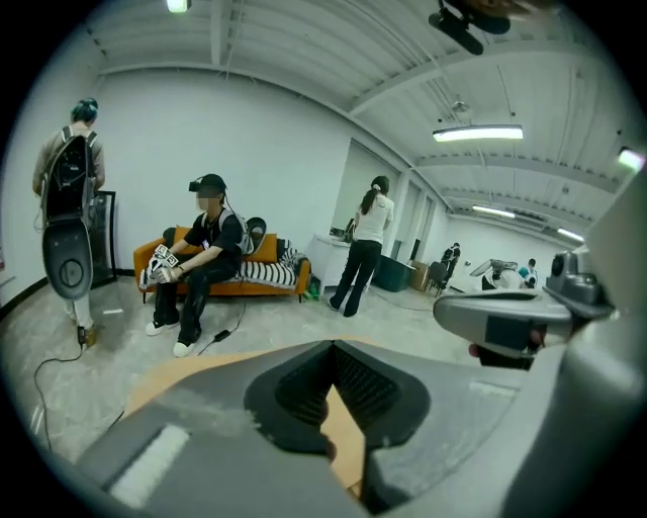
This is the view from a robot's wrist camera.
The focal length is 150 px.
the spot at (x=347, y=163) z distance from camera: 222.4 cm
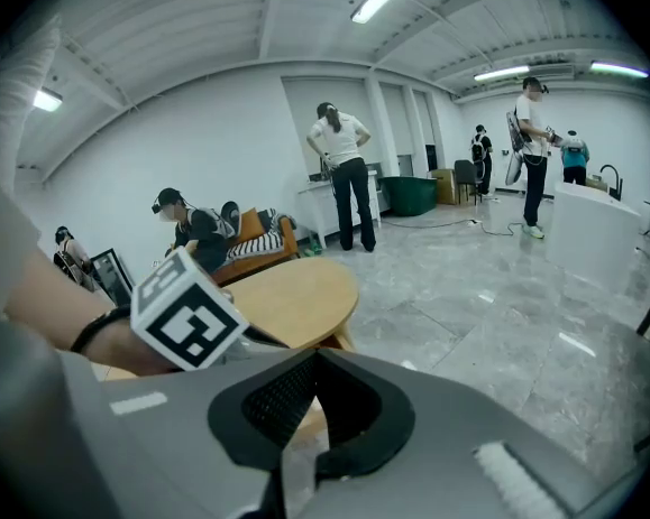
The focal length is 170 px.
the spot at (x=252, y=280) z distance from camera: 67.0 cm
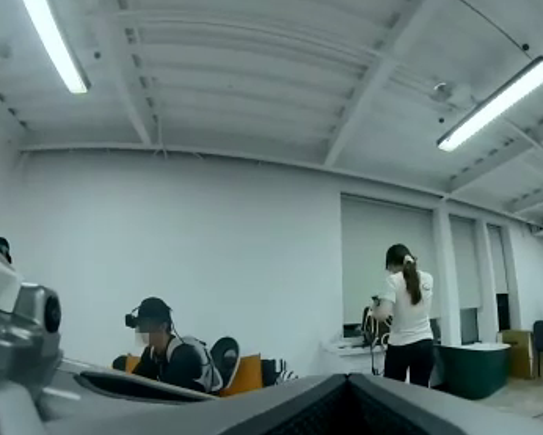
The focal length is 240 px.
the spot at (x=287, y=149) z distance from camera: 260.8 cm
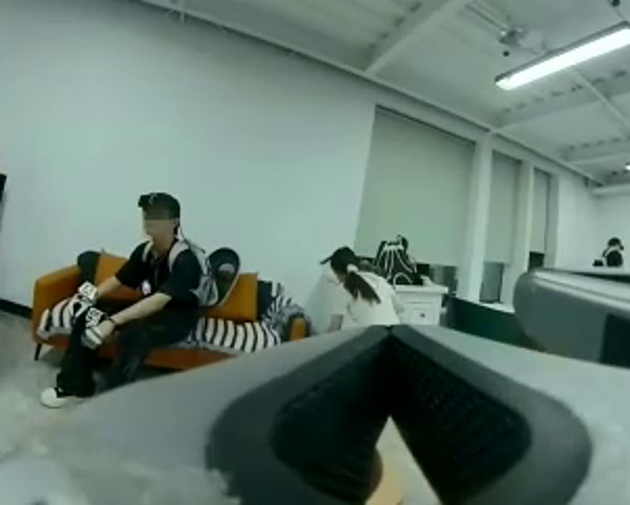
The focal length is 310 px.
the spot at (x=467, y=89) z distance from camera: 270.3 cm
